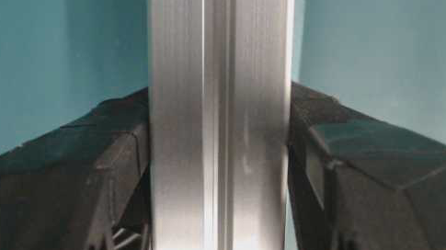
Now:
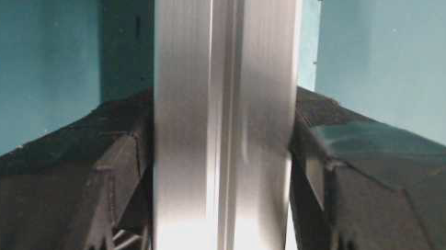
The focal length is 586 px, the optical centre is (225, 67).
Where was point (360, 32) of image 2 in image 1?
out of view
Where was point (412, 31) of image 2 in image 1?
out of view
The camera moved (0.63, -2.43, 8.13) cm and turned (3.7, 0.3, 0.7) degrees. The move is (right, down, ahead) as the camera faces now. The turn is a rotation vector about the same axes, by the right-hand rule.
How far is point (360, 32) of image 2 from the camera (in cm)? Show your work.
In image 1: out of view, so can't triangulate
Estimated depth ~ 17.9 cm
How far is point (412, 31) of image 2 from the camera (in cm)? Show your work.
In image 1: out of view, so can't triangulate
Estimated depth ~ 17.9 cm
